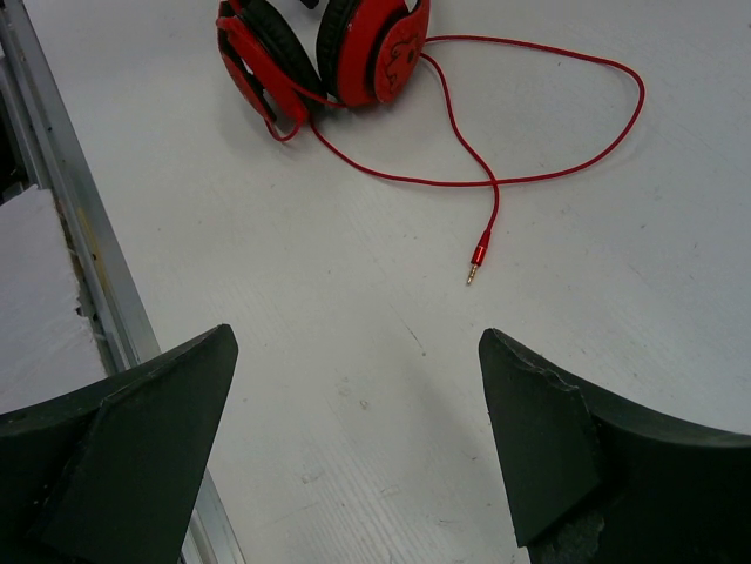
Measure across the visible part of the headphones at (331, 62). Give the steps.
True span ≈ 14.3 cm
Opposite edges: (224, 62), (417, 62)
Apparent span = 417 - 224 = 193 px
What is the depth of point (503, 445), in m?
0.126
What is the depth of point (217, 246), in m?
0.357
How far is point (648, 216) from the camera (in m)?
0.287
